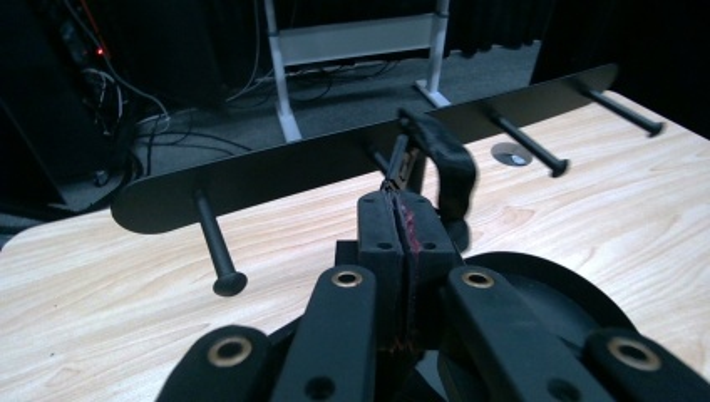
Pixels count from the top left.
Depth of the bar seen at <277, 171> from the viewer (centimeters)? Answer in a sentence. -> The distance between the lens and the bar seen at <277, 171> is 13.2 cm.
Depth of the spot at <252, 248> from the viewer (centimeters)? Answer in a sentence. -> The distance between the lens and the spot at <252, 248> is 34.7 cm.
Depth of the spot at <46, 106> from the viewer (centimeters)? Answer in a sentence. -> The distance between the lens and the spot at <46, 106> is 119.5 cm.
